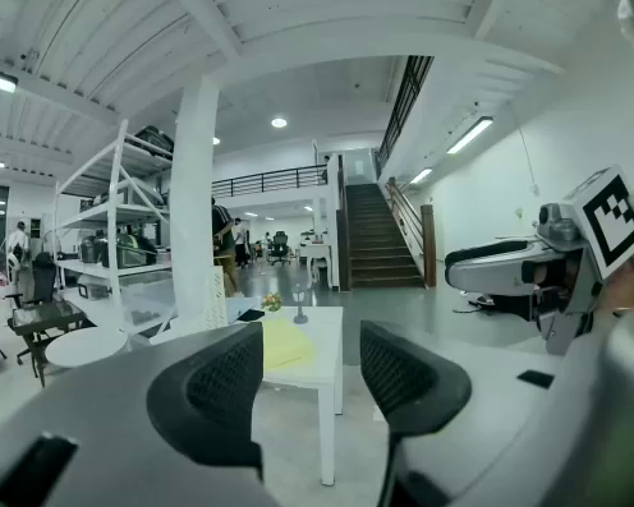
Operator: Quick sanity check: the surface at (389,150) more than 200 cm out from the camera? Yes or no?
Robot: Yes.
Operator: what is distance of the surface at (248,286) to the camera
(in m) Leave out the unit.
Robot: 3.705
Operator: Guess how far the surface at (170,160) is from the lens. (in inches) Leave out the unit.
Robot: 48.7
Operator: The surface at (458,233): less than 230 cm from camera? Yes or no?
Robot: No.
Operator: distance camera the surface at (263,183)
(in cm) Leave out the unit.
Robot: 698.9
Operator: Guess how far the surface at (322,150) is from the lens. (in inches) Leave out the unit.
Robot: 265.0
